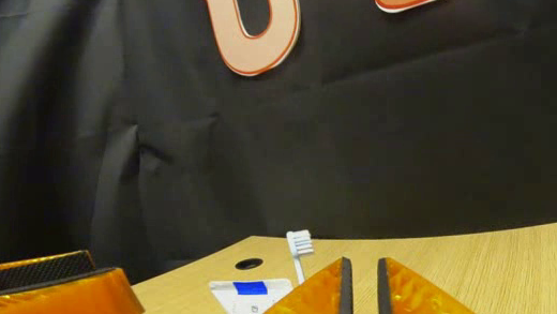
Work out how far the surface at 142,170 is from the camera's viewpoint. -> 826 millimetres
Who's closer to the camera, the surface at 404,152 or the surface at 242,180? -> The surface at 404,152
Could you estimate how far the surface at 316,157 is from the camera? -> 569 millimetres
What's the camera depth reading for the surface at 400,89? -> 424 millimetres
